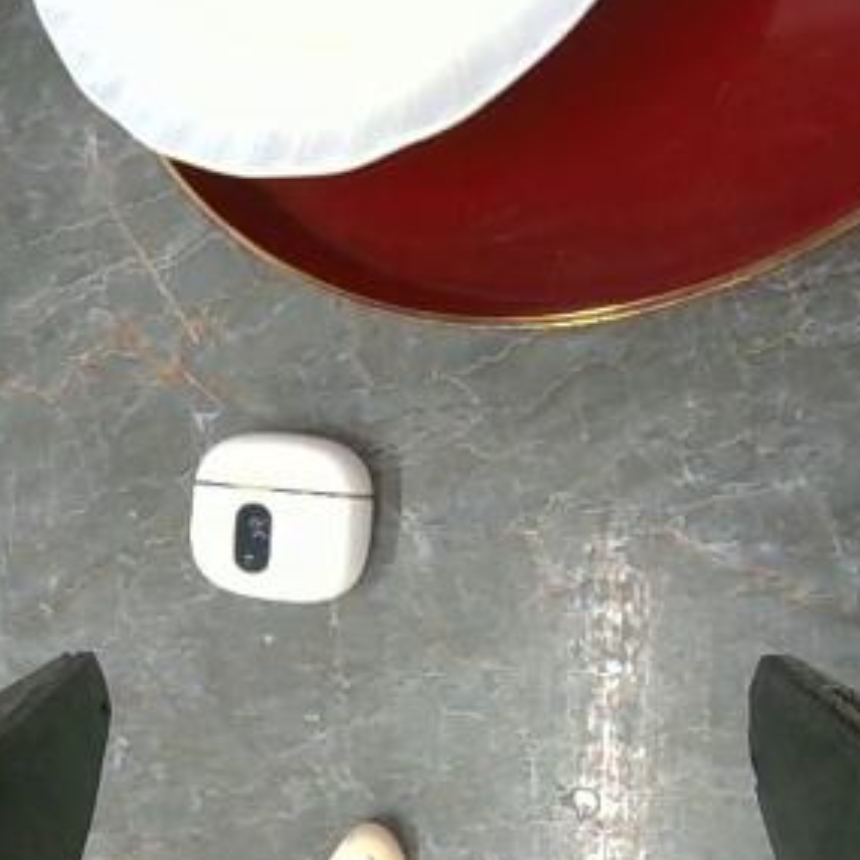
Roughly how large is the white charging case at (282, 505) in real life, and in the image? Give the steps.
True span ≈ 4.4 cm
Edge pixels: (282, 436), (282, 602)
Span in the image = 602 - 436 = 166 px
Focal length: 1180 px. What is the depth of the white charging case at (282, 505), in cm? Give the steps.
Depth = focal length * true span / span in the image = 1180 * 4.4 / 166 = 31.3 cm
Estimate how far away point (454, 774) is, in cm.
31.2
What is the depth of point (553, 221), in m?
0.30
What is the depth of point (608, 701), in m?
0.29
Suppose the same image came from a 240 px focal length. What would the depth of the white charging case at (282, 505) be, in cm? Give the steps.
Depth = focal length * true span / span in the image = 240 * 4.4 / 166 = 6.4 cm
